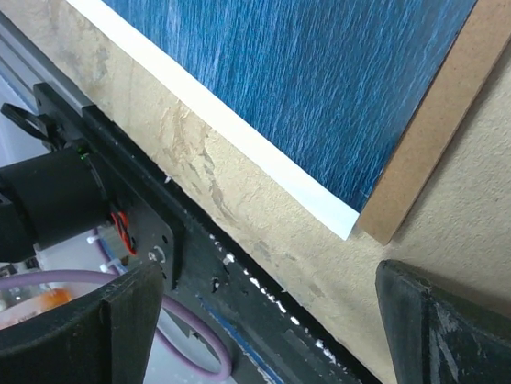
fingertips to the brown backing board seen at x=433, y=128: 3 inches.
